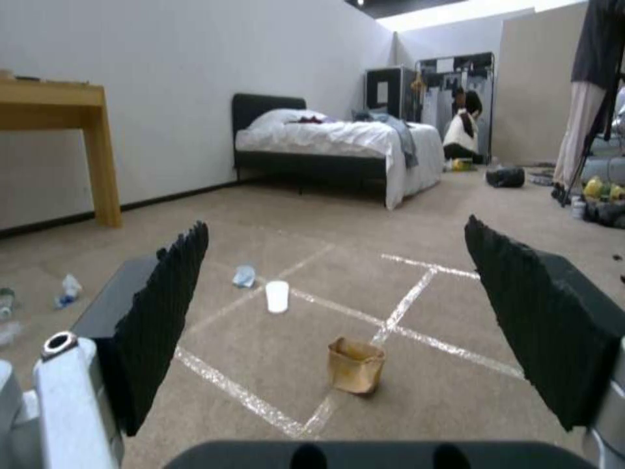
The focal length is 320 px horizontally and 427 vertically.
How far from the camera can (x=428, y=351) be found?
1.081m

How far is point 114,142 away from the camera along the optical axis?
2.769 m

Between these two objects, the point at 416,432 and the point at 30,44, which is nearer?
the point at 416,432

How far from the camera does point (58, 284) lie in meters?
1.581

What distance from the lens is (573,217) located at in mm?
2488

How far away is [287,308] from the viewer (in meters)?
1.354

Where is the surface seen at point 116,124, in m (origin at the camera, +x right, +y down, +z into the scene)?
(-1.749, -0.728, 2.775)

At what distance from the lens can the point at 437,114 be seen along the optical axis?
595.0 centimetres

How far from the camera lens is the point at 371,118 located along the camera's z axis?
133.06 inches

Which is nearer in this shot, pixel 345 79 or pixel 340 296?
pixel 340 296

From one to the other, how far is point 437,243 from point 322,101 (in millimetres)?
3810

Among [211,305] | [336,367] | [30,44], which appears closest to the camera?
[336,367]

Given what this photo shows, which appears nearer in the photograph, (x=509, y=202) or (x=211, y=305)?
(x=211, y=305)

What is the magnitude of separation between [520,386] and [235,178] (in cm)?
351.4

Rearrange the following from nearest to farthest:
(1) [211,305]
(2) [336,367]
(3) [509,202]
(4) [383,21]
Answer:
(2) [336,367] → (1) [211,305] → (3) [509,202] → (4) [383,21]

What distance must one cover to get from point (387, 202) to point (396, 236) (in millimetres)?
682

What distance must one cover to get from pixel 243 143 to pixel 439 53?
467.4 centimetres

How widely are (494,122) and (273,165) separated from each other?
422.0 cm

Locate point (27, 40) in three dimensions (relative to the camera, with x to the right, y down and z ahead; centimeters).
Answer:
(-205.6, -103.9, 225.9)

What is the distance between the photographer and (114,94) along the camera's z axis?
2.743 m

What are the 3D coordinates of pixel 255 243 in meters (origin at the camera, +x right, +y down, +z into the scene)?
(-0.389, 0.040, 2.085)

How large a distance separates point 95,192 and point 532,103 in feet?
20.112

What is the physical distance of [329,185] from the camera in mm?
3839
